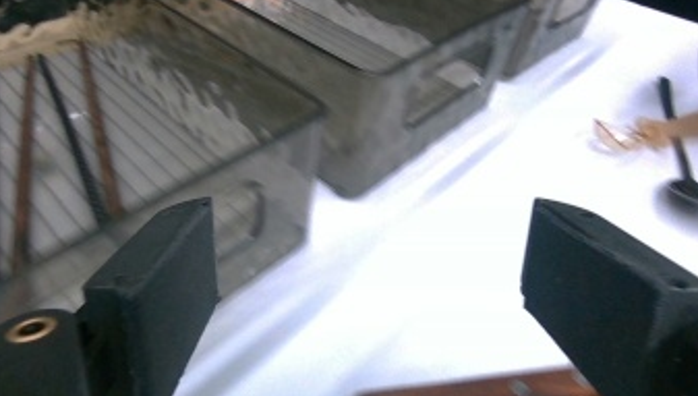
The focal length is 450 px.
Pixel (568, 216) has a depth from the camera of 0.089 meters.
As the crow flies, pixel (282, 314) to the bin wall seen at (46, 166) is 0.153 meters.
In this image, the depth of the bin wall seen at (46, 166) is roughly 0.231 meters.
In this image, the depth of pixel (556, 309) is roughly 0.091 meters.
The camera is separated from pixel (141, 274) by 0.067 meters.
